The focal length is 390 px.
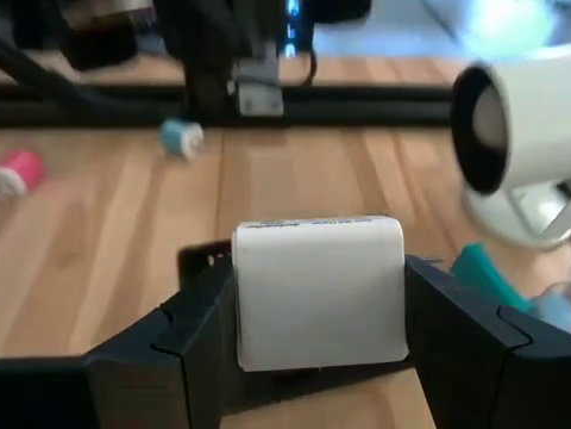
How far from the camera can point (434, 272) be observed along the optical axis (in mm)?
91

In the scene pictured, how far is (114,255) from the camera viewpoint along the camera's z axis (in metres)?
0.326

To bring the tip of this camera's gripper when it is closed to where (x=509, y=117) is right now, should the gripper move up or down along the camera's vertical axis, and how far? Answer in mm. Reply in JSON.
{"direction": "up", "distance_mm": 85}

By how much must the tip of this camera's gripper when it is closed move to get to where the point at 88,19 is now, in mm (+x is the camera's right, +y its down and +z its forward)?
(-122, -127, 107)

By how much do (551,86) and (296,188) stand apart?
0.223 m

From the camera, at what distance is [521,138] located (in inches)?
10.57

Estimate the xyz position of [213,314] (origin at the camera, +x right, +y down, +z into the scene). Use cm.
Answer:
(-1.4, 2.0, 7.7)

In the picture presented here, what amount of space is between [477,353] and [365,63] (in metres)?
0.545

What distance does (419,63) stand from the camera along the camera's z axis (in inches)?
22.03

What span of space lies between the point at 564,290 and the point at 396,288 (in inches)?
10.60

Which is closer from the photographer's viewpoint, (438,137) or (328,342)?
(328,342)

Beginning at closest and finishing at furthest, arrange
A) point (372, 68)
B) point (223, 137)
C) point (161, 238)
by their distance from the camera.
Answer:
point (161, 238) → point (223, 137) → point (372, 68)

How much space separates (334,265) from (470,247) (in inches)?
9.76

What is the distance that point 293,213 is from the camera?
1.206ft

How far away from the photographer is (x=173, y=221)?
1.164ft

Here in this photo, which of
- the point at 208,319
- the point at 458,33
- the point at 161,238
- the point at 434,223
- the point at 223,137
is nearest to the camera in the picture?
the point at 208,319

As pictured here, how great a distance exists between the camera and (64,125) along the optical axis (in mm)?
434

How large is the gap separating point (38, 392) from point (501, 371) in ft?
0.203

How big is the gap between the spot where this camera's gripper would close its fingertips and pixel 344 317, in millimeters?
13

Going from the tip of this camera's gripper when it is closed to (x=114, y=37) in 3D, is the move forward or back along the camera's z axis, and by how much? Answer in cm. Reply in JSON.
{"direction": "forward", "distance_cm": 12.2}

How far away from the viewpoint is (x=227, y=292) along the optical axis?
0.088 metres

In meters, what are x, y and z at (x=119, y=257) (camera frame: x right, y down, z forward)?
(-0.139, 0.036, 0.324)

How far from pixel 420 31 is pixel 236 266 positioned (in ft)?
9.461

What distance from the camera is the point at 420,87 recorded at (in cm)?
49.5

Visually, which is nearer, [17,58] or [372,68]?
[17,58]

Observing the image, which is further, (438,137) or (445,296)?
(438,137)

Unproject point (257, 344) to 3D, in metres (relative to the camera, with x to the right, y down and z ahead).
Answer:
(-0.007, 0.034, 0.101)
